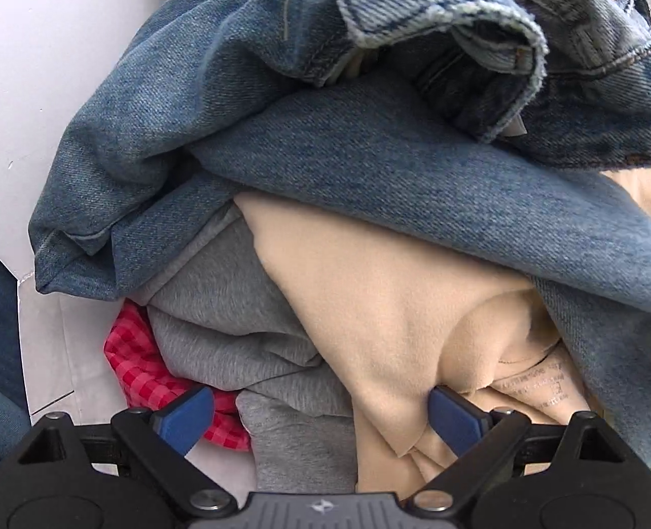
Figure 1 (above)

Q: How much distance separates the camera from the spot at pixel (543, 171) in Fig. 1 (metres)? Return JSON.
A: {"result_m": 0.124}
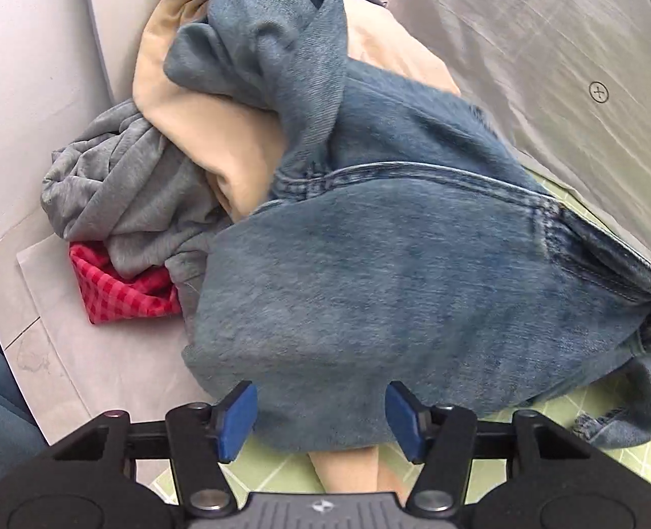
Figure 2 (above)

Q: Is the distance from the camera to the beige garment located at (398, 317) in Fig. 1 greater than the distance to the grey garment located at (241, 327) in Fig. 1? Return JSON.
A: {"result": false}
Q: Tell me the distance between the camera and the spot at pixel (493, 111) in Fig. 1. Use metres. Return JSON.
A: {"result_m": 0.108}
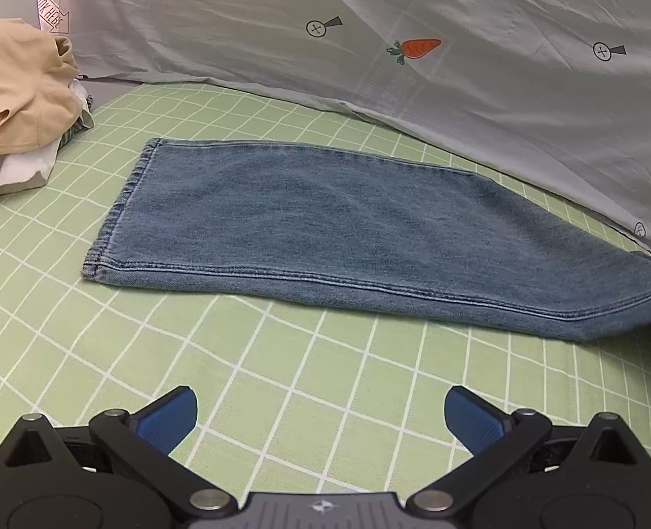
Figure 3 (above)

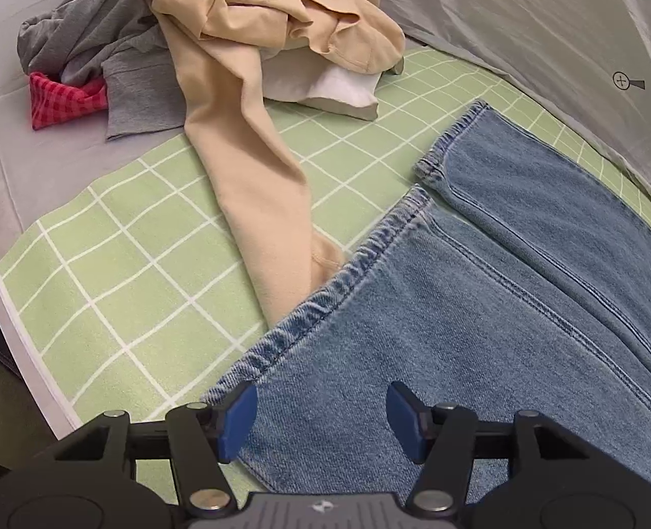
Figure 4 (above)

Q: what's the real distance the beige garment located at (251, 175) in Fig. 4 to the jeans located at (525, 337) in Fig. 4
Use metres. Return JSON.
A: {"result_m": 0.212}
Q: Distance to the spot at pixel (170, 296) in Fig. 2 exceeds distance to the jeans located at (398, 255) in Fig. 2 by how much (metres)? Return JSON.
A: {"result_m": 0.108}
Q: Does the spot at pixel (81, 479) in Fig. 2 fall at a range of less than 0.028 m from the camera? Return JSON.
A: {"result": false}
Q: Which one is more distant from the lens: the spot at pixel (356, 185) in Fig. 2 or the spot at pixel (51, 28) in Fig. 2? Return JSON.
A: {"result": "spot at pixel (51, 28) in Fig. 2"}
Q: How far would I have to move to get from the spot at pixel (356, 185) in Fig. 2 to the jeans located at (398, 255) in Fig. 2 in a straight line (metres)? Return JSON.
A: {"result_m": 0.039}
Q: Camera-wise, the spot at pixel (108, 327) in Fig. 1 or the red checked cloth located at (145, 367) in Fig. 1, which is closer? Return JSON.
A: {"result": "red checked cloth located at (145, 367) in Fig. 1"}
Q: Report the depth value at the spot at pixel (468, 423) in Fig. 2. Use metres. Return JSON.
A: {"result_m": 0.085}
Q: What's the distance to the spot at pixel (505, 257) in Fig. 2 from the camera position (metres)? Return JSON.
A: {"result_m": 0.171}
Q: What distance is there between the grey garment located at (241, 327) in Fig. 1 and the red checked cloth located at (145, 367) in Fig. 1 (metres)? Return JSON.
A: {"result_m": 0.080}
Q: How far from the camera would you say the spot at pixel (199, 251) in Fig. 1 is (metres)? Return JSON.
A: {"result_m": 0.185}
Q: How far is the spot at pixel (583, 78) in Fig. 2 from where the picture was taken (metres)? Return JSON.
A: {"result_m": 0.367}
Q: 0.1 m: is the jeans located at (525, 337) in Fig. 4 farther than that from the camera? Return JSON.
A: {"result": true}
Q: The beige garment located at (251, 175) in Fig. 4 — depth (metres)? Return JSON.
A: {"result_m": 0.255}
